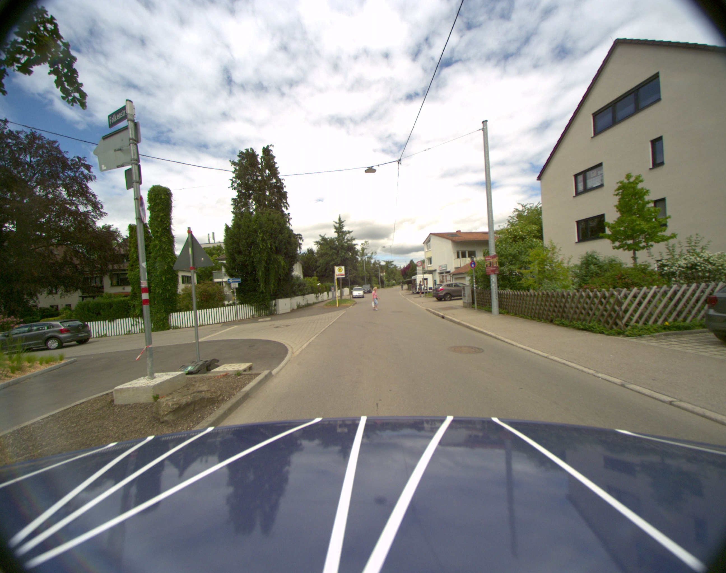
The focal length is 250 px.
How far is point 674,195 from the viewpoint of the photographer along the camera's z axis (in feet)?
36.3

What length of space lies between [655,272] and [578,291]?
5.96 ft

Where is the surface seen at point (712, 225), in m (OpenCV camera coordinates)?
(13.75, -2.51, 10.05)

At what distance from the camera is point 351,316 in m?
15.8

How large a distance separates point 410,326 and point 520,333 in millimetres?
4493

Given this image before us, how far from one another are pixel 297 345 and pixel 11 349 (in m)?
7.56

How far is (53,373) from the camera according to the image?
283 inches

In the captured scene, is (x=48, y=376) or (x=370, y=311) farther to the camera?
(x=370, y=311)

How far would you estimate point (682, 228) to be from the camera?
10905 millimetres

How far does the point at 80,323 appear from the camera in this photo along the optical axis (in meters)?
13.8

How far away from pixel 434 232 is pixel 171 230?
123 ft

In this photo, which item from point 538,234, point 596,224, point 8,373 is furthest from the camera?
point 538,234

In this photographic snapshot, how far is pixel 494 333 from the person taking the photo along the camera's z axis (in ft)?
27.8

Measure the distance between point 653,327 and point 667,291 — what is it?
5.88ft

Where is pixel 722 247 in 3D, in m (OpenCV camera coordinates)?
(13.85, -1.61, 9.86)

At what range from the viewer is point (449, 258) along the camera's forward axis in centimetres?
3844

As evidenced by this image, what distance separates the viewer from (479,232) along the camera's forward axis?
148 feet

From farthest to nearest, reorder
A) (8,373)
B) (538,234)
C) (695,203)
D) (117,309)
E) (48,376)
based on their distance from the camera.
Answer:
(538,234)
(117,309)
(695,203)
(48,376)
(8,373)

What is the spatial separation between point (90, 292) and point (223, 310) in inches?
836

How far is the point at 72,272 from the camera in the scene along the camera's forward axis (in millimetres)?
26406

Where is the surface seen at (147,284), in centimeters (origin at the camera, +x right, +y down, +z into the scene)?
(-1343, -28, 1579)

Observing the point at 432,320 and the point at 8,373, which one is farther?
the point at 432,320

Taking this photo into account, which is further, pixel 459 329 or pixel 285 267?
pixel 285 267
